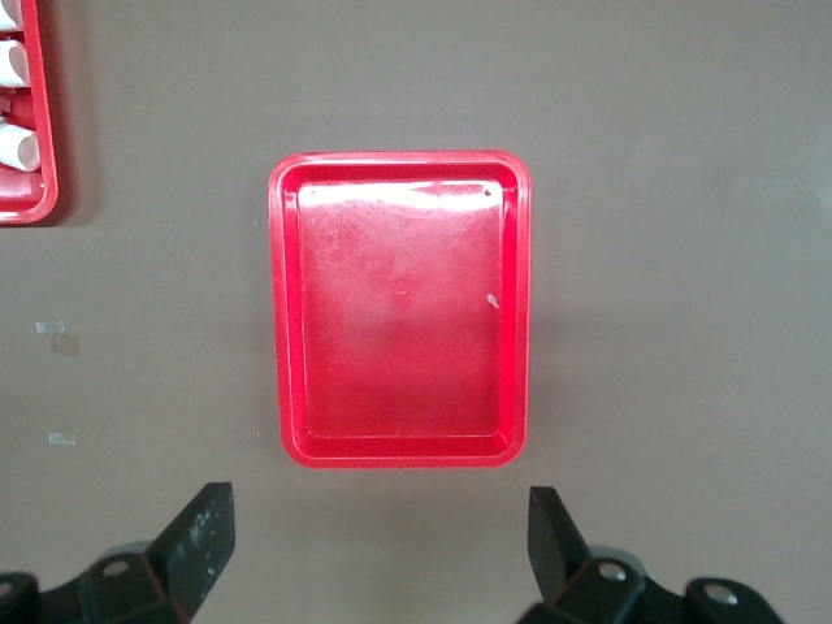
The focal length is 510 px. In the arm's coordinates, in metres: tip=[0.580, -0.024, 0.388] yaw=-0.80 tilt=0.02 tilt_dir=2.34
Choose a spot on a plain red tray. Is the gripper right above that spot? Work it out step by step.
Plain red tray: at (403, 252)
Where the gripper would land: (411, 326)
Gap right in the picture ≈ -0.008 m
Gap up in the picture ≈ 0.081 m
Picture right, in the arm's axes = (cos(yaw), sin(yaw)) = (cos(-0.80), sin(-0.80)) = (0.697, -0.717)
Picture up, in the arm's axes = (-sin(yaw), cos(yaw)) = (0.717, 0.697)
Move = gap right × picture right + gap up × picture up = -0.008 × (0.697, -0.717) + 0.081 × (0.717, 0.697) = (0.053, 0.062) m
New position = tip + move = (0.580, -0.024) + (0.053, 0.062) = (0.633, 0.038) m
Length of the move = √(0.053² + 0.062²) = 0.082 m
Lined up (within 0.02 m)? 0.082 ≥ 0.02, so no
